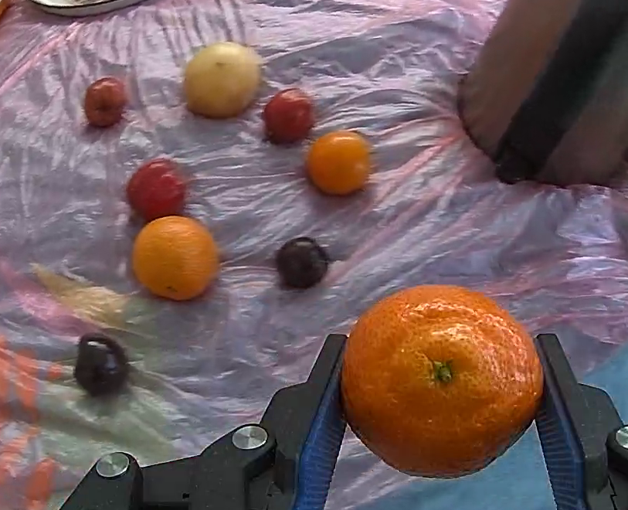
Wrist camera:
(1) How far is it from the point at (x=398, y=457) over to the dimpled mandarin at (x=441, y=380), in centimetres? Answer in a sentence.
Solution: The point at (x=398, y=457) and the dimpled mandarin at (x=441, y=380) sit about 2.1 cm from each other.
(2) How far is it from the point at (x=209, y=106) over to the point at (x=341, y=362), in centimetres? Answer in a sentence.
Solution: The point at (x=209, y=106) and the point at (x=341, y=362) sit about 23.9 cm from each other.
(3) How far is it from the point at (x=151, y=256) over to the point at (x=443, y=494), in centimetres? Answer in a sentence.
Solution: The point at (x=151, y=256) and the point at (x=443, y=494) sit about 18.0 cm from each other.
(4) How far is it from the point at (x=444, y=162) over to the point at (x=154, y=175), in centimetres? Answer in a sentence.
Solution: The point at (x=444, y=162) and the point at (x=154, y=175) sit about 18.3 cm from each other.
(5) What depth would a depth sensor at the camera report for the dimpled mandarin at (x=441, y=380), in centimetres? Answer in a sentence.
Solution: The dimpled mandarin at (x=441, y=380) sits 8.5 cm from the camera.
